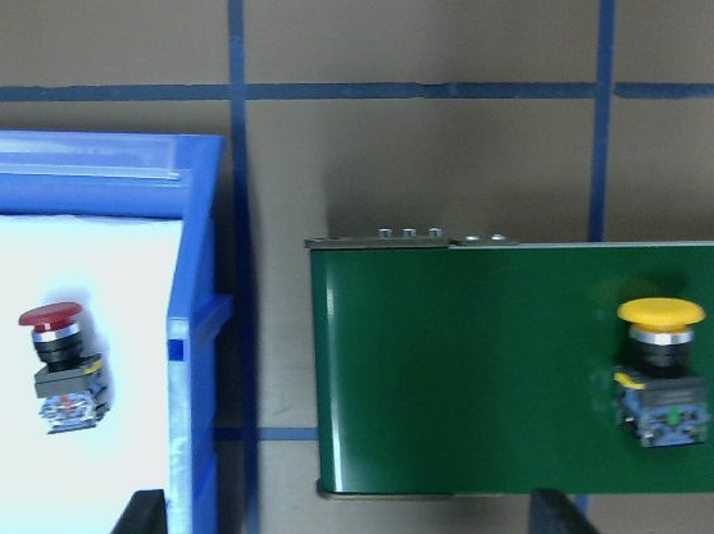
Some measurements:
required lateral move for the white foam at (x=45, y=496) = left
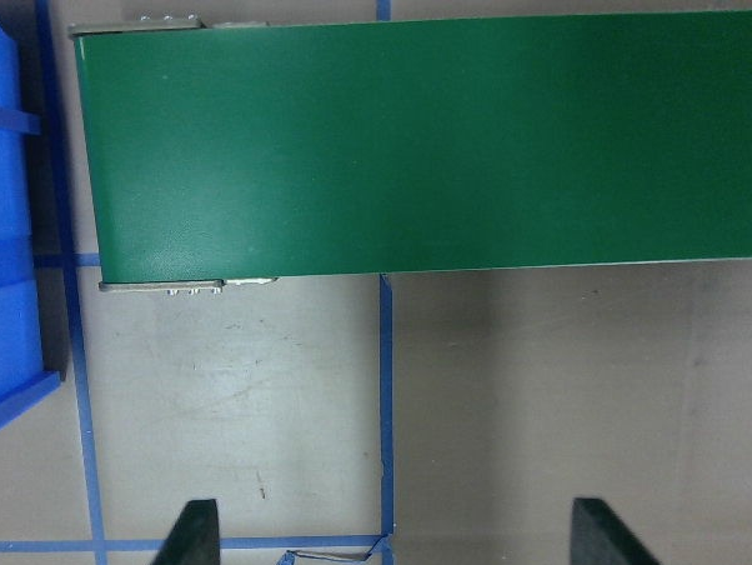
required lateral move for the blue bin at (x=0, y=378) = left
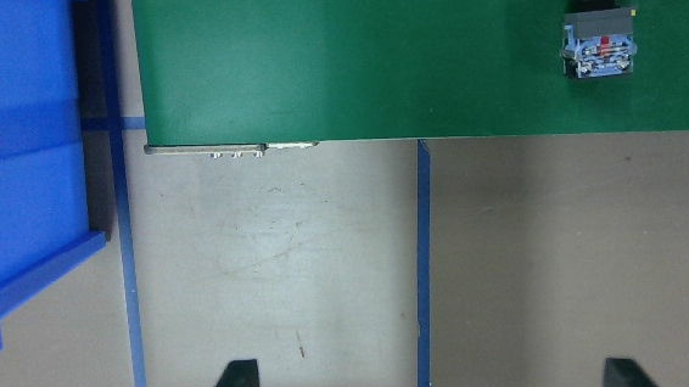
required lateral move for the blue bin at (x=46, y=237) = left
